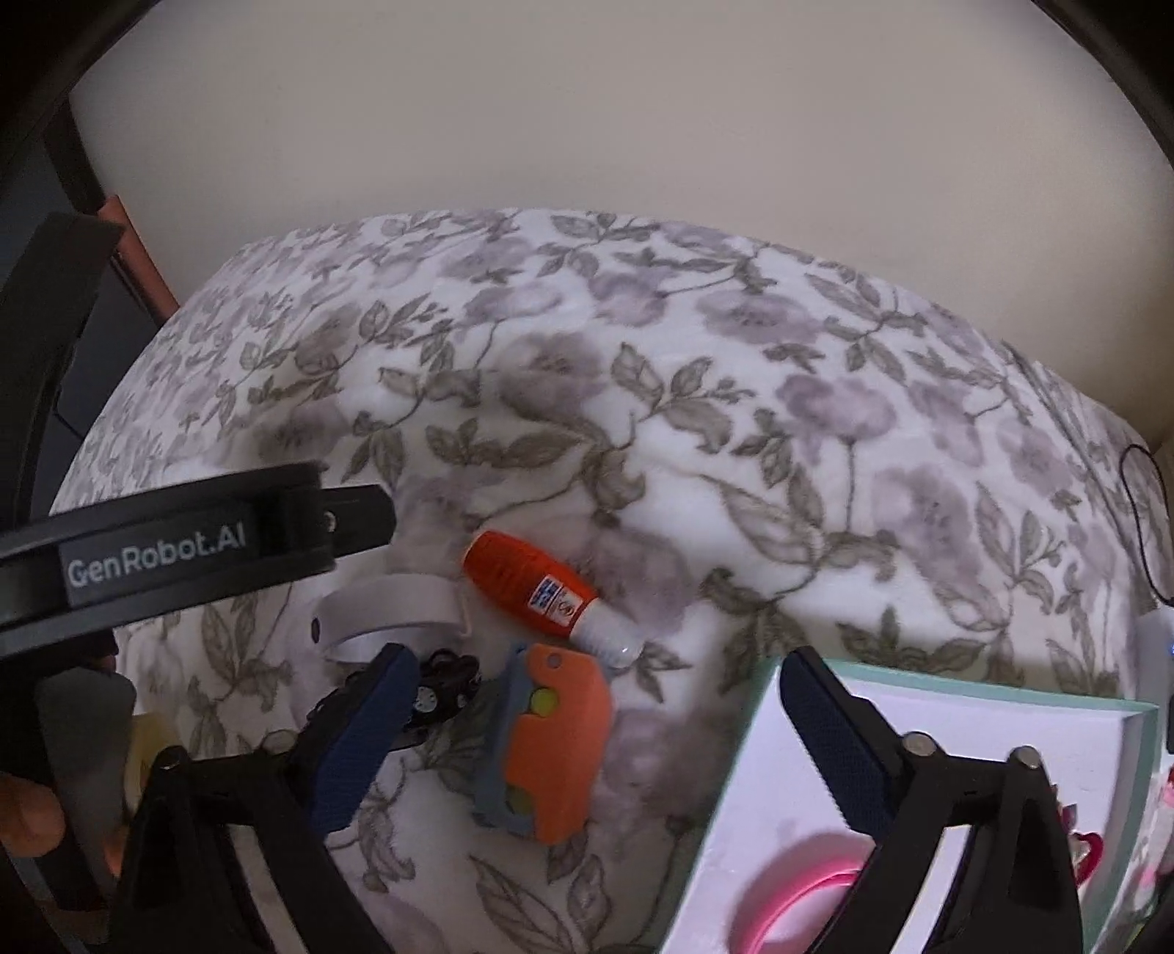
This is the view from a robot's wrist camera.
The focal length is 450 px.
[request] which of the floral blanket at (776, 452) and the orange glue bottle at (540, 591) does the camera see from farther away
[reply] I'd go with the floral blanket.
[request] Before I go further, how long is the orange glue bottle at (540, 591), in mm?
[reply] About 76 mm.
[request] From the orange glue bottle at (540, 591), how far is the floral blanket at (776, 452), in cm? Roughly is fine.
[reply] Roughly 13 cm in a straight line.
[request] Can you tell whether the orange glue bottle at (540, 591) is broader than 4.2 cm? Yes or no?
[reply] No
